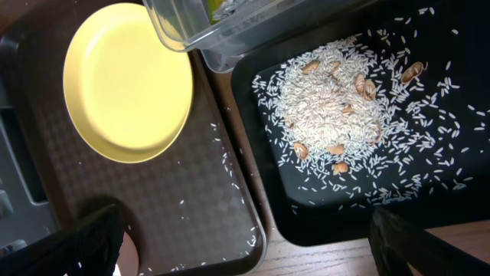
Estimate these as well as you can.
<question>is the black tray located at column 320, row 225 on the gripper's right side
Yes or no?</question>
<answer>Yes</answer>
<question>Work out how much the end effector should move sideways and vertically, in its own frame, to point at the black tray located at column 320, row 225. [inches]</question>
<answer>right: 3.1 / down: 4.7</answer>
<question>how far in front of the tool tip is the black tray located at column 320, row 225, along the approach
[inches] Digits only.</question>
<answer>4.9</answer>
